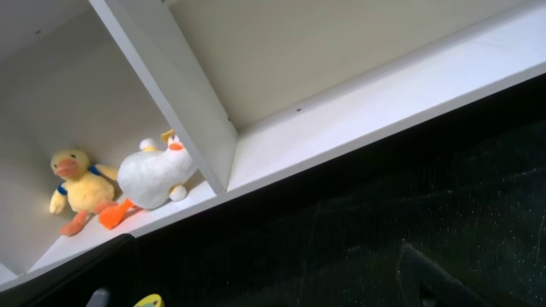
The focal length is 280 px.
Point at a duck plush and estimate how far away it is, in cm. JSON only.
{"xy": [86, 190], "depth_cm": 45.3}
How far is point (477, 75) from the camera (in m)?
0.307
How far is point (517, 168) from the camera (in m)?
0.289
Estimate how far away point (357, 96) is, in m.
0.407
